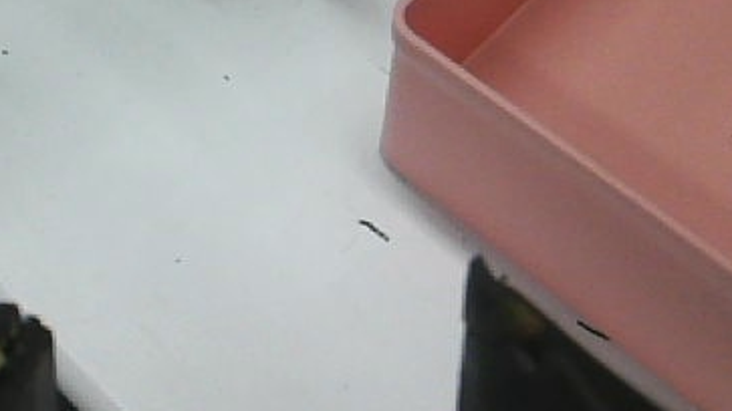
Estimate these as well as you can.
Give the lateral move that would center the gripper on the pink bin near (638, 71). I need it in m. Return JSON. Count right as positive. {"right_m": 0.190}
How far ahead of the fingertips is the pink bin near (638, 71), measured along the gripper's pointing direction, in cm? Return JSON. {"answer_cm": 35.9}
